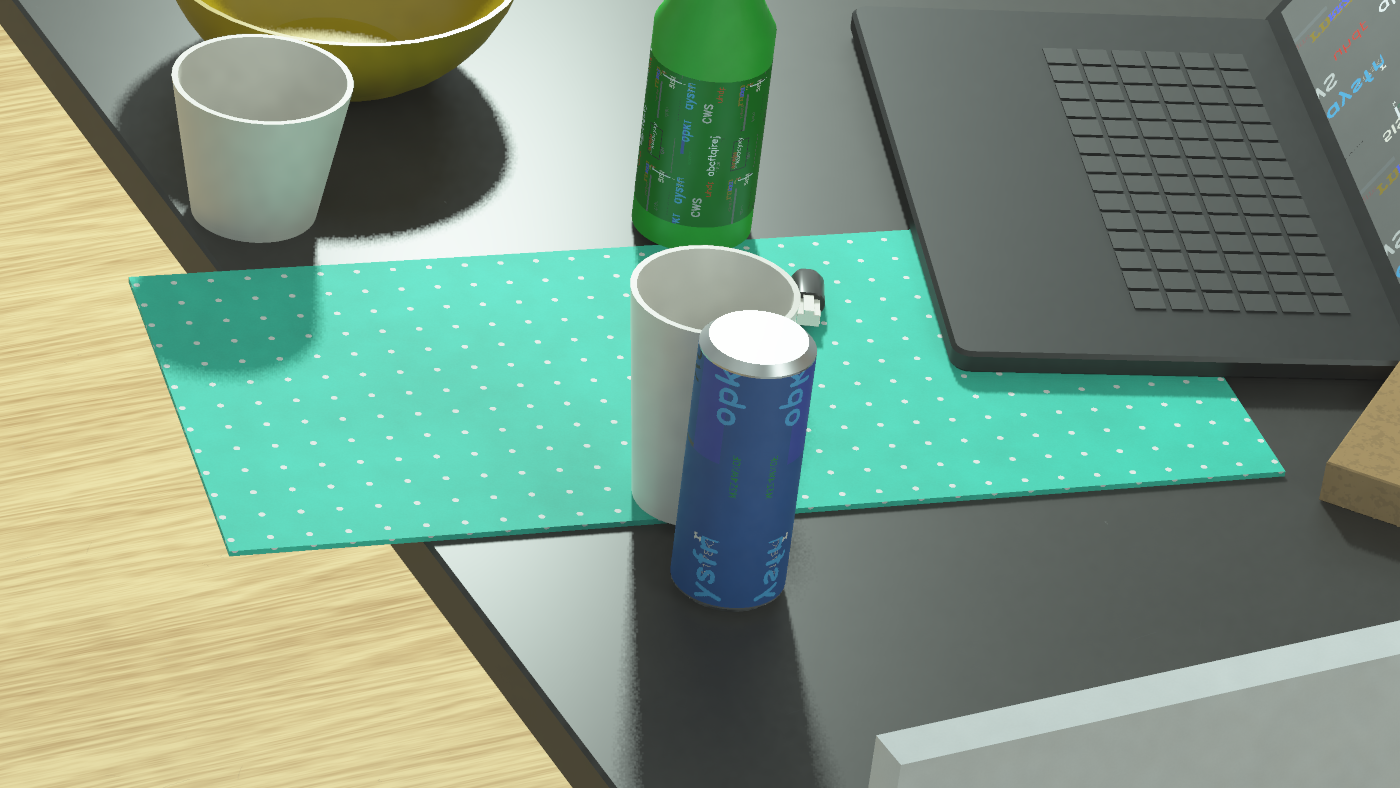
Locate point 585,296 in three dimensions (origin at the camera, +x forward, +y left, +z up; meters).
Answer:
(2.658, 0.057, 0.048)

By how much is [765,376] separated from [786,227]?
374mm

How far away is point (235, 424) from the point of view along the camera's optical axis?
2528 mm

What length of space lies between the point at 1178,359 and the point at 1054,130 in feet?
0.724

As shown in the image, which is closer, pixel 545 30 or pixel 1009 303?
pixel 1009 303

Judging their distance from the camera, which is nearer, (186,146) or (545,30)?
(186,146)

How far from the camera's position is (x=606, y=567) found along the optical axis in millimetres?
2466

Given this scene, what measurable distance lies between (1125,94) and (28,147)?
1.623m

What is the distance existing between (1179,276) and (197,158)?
1.628ft

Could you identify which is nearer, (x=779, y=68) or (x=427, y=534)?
(x=427, y=534)

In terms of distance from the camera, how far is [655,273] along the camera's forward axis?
2.480 m

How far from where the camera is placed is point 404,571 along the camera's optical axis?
3.854 meters

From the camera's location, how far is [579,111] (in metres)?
2.818

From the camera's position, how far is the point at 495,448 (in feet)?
8.315

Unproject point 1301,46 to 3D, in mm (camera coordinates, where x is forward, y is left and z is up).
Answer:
(2908, -325, 188)

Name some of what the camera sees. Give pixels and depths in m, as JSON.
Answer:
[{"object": "cup", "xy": [258, 132], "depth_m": 2.624}, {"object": "laptop", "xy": [1150, 186], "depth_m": 2.782}]

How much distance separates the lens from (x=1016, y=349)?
8.646ft

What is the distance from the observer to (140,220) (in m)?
4.221
